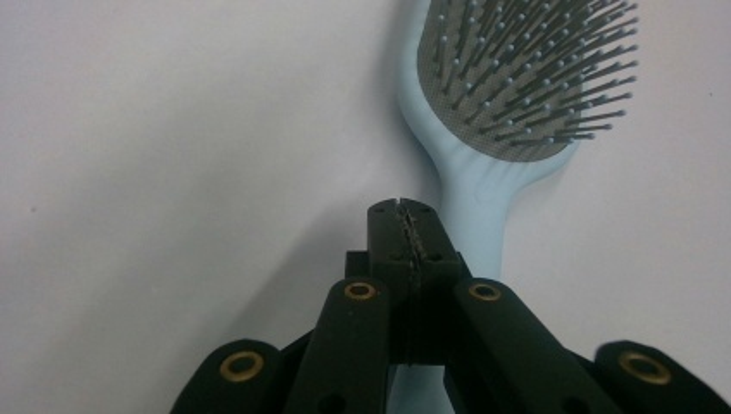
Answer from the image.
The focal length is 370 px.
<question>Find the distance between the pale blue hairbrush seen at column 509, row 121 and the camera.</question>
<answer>9.8 cm.</answer>
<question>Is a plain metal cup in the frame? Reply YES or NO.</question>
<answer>NO.</answer>
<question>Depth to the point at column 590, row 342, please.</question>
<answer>12.0 cm.</answer>
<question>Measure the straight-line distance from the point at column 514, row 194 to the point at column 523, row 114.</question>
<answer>2.1 cm.</answer>
